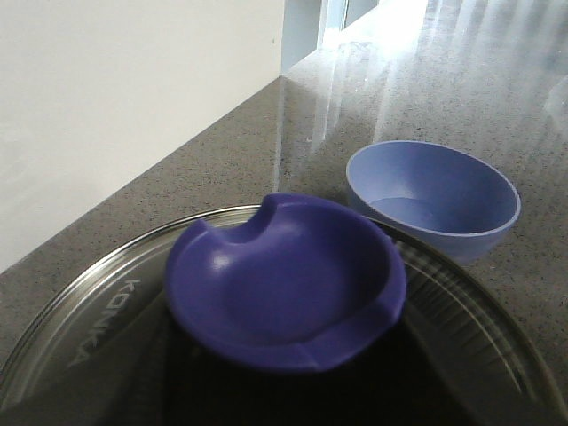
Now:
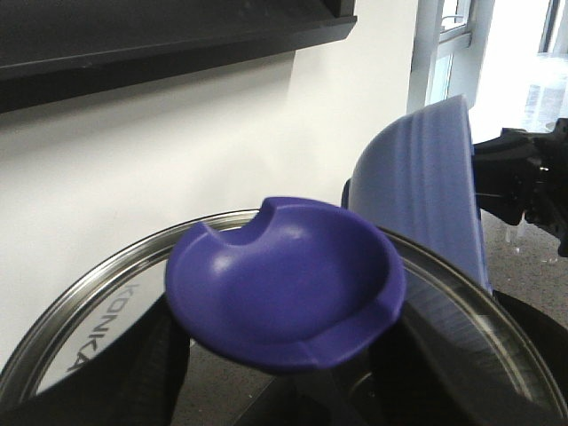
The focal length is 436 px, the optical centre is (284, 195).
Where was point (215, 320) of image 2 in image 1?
on the gripper
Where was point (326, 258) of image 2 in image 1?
moved
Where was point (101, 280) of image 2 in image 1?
moved
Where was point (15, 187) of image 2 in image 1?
out of view
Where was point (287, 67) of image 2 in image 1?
out of view
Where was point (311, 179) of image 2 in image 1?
[138, 76]
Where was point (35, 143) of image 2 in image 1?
out of view
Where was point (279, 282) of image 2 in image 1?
moved
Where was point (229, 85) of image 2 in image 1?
out of view
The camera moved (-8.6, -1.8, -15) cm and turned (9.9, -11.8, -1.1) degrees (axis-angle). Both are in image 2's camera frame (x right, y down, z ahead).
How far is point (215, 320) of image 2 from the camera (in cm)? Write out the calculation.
Same point in image 1: it moves with the camera, so can't triangulate
Depth ≈ 10.4 cm
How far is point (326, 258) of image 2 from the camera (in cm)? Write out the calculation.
Same point in image 1: it moved, so can't triangulate
Depth ≈ 12.6 cm
